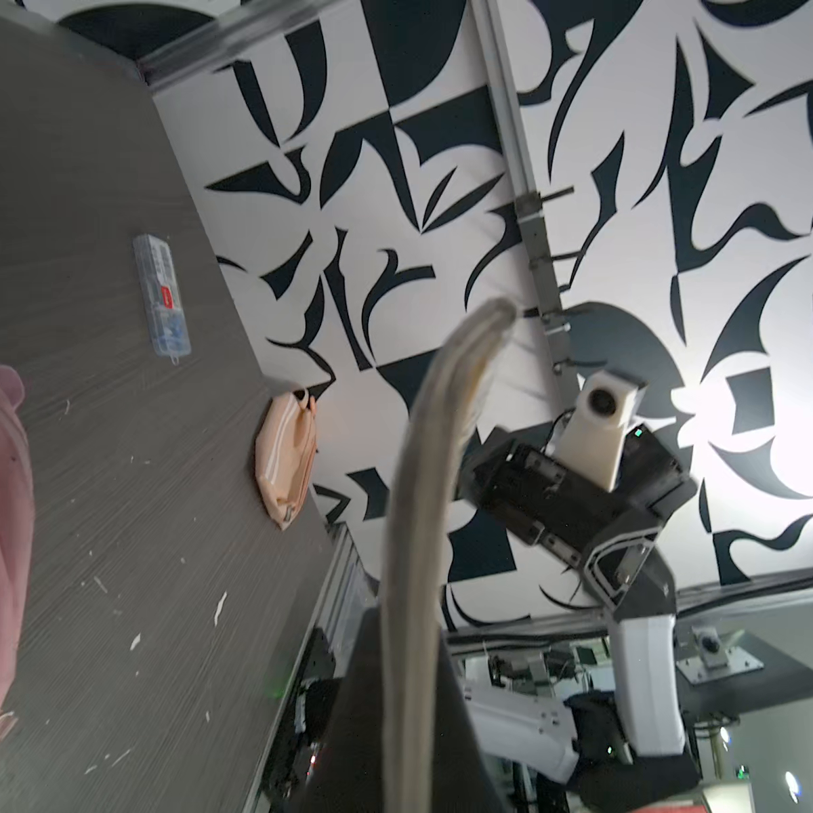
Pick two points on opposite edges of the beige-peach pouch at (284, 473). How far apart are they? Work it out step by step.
Real size ≈ 20.1 cm
Edge pixels: (282, 529), (288, 392)
Size in pixels = sqrt((288 - 282)^2 + (529 - 392)^2) = 137 px
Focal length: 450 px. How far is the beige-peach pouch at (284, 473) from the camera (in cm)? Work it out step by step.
Depth = focal length * real size / size in pixels = 450 * 20.1 / 137 = 66.0 cm
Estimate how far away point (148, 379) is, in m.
0.467
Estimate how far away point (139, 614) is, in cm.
38.8
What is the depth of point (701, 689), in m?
0.733
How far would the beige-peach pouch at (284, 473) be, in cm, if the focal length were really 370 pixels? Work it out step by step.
Depth = focal length * real size / size in pixels = 370 * 20.1 / 137 = 54.3 cm
